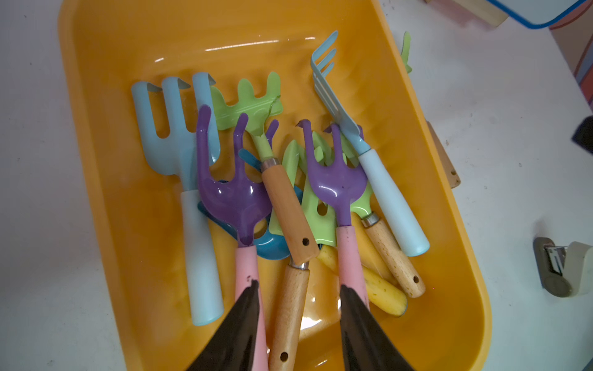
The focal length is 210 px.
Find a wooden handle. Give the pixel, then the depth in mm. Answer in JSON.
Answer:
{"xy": [290, 308], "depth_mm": 183}

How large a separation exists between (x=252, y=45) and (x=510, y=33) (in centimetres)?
42.2

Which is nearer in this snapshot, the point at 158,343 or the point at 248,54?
the point at 158,343

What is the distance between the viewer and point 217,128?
0.195 m

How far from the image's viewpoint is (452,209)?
0.583 ft

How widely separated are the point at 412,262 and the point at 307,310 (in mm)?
119

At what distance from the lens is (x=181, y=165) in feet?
0.585

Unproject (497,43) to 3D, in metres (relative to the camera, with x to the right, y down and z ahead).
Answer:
(0.317, -0.205, 0.327)

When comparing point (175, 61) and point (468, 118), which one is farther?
point (468, 118)

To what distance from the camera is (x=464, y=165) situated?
27.4 cm

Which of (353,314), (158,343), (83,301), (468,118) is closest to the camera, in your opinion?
(353,314)

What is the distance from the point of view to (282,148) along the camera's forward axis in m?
0.223

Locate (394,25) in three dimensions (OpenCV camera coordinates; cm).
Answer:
(13.5, -20.4, 28.7)

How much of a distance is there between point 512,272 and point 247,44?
415 mm

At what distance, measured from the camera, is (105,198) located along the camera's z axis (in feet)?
0.405

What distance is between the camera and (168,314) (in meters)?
0.148

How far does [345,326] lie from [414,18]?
0.379m

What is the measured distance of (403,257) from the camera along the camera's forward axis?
21.1 centimetres
